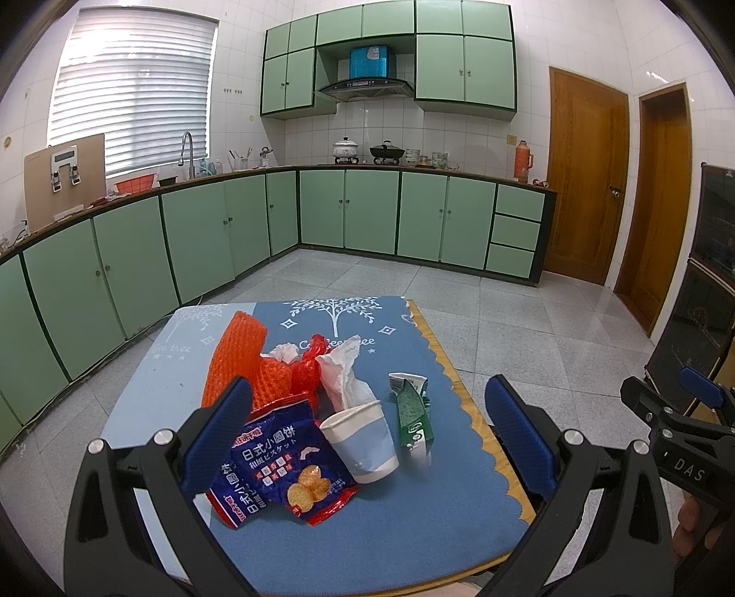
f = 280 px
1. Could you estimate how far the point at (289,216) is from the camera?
7.6 ft
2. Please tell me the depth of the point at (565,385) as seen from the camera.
3.4 ft
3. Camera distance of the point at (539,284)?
6.6 ft
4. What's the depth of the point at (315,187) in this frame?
7.5 ft
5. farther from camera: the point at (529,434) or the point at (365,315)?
the point at (365,315)
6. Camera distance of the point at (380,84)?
5.8 ft
